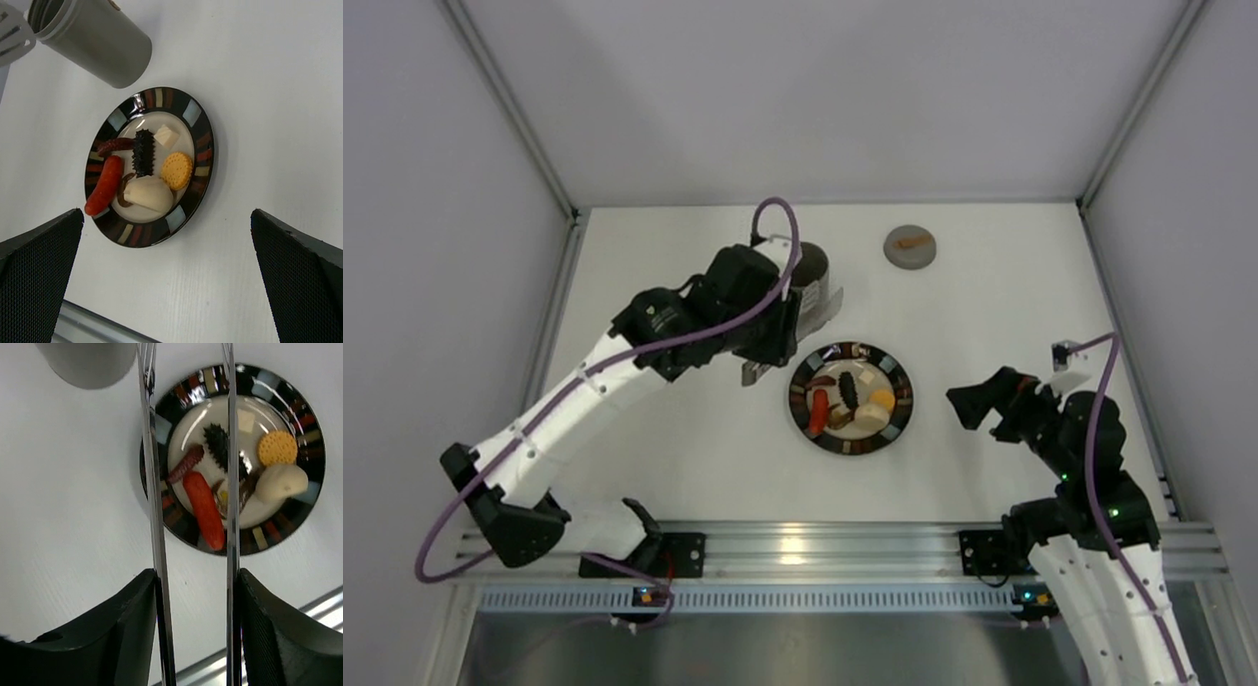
How far is the lunch box seen at (86, 356) displaced sideways from the gripper fingers? Reply in plain English.
Answer: That's 3.9 in to the left.
How far must I push the gripper forward so the fingertips line up with the dark plate seen at (307, 417)? Reply in plain English.
Answer: I'd say 10.8 in.
Forward distance along the tool axis, fingertips to the food seen at (204, 509)? Reply in plain English.
Answer: The food seen at (204, 509): 7.0 in.
Looking at the image, does the dark plate seen at (307, 417) sit to the right of the end effector?
Answer: yes
If I wanted my jaws lined up with the food seen at (204, 509), how far would I slide sideways? Reply in plain English.
Answer: From here, 0.4 in to the right.
